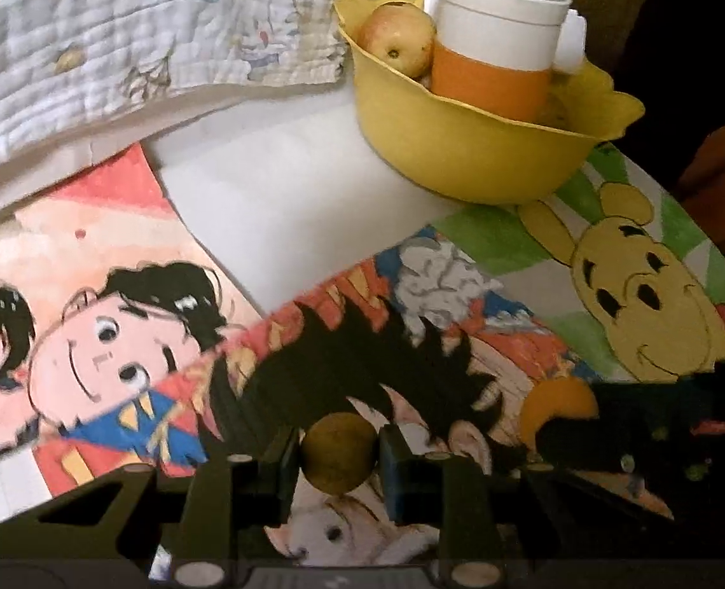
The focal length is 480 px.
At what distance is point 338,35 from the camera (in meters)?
0.312

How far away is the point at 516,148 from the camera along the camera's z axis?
24.6 centimetres

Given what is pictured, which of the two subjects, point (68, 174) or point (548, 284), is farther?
point (548, 284)

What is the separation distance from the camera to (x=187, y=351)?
228 mm

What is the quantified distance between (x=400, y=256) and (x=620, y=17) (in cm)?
31.1

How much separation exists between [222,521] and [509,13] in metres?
0.271

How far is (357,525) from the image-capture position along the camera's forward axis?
0.188m

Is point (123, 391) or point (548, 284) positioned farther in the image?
point (548, 284)

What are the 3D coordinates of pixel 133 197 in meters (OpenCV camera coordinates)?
(-0.146, -0.064, 0.273)

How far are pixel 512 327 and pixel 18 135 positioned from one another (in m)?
0.293

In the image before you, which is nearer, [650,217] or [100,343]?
[100,343]

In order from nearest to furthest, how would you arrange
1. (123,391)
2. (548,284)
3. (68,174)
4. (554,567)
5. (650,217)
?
(554,567) < (123,391) < (68,174) < (548,284) < (650,217)

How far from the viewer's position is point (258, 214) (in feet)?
0.956

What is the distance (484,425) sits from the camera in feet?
0.749

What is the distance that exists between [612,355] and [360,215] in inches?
7.34

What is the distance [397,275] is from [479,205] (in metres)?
0.099

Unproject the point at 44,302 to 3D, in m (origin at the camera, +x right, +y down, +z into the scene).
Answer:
(-0.182, 0.002, 0.227)

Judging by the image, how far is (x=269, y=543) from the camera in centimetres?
17.8

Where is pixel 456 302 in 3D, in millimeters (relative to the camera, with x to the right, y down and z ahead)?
(54, 4, 270)

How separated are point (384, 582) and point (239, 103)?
333mm

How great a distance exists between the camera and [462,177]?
285mm

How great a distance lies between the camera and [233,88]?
296 mm

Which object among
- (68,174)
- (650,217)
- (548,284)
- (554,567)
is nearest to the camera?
(554,567)
